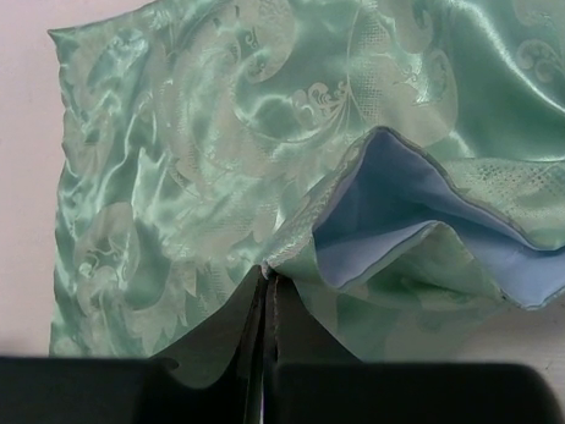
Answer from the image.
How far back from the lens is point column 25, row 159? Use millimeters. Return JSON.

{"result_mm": 511}

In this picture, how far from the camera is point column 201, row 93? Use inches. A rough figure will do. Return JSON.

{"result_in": 16}

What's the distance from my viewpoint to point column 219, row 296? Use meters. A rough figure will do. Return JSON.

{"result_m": 0.37}

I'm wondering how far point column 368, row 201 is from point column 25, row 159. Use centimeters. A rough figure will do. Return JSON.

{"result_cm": 46}

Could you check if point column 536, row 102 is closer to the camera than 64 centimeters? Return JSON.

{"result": true}

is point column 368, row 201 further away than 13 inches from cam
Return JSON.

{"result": false}

